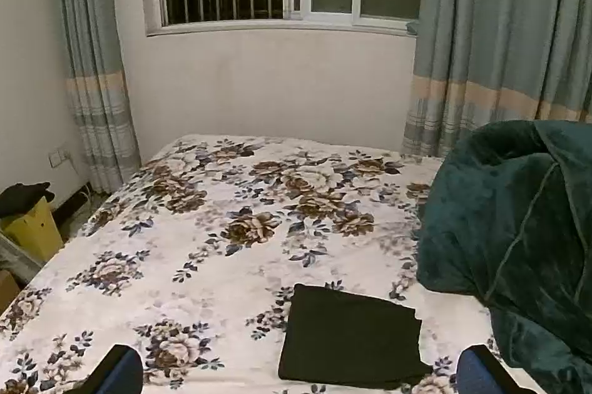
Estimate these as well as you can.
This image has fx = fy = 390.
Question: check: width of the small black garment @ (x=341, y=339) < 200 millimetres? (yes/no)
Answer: no

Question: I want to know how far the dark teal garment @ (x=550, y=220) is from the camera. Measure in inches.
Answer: 32.7 inches

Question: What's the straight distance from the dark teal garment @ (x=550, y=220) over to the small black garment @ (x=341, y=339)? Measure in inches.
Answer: 23.8 inches

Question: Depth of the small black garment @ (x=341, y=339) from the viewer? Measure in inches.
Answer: 32.7 inches

